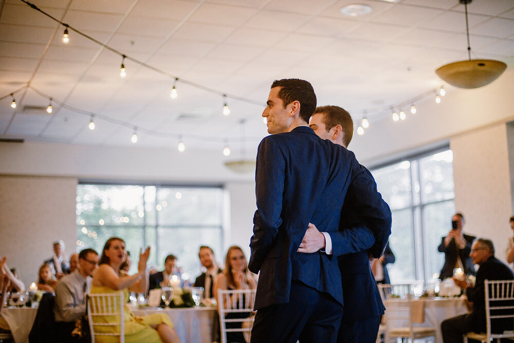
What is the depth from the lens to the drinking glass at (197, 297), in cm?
553.9
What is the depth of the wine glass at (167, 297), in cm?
557.0
